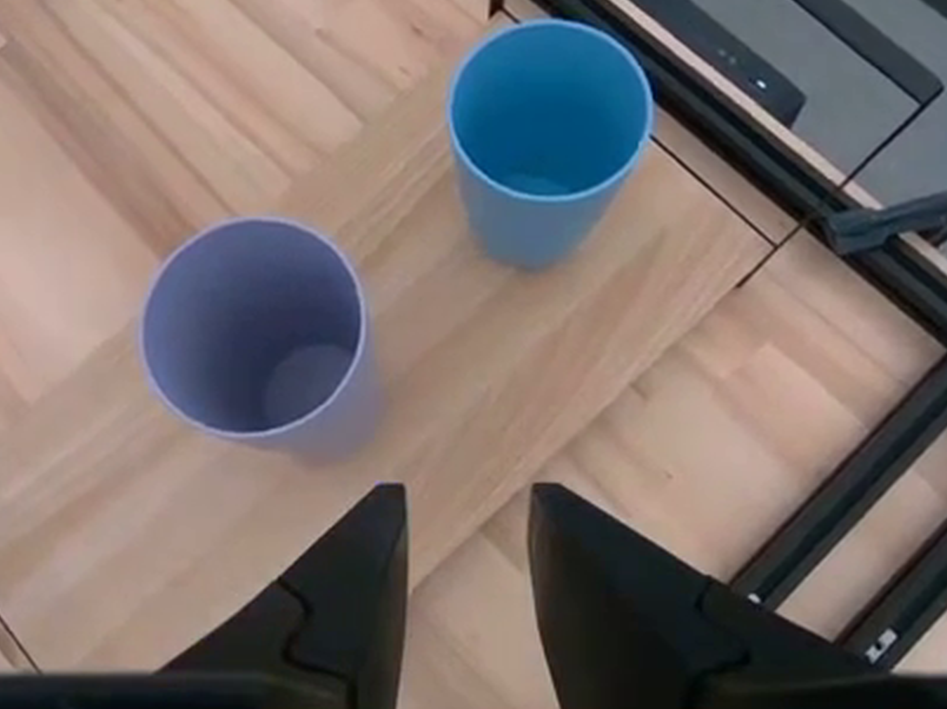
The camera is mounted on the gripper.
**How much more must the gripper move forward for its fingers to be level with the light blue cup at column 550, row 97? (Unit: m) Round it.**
0.26 meters.

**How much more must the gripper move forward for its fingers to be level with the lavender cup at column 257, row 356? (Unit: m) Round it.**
0.24 meters.

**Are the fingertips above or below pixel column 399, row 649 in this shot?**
Above.

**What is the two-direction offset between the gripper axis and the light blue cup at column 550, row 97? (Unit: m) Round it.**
Right 0.05 meters, then up 0.06 meters.

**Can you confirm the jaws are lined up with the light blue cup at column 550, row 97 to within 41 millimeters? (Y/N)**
N.

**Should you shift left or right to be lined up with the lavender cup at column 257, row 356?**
Left.

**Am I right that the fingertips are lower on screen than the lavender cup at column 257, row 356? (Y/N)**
Y.

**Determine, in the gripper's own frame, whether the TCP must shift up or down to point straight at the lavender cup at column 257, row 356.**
Down.

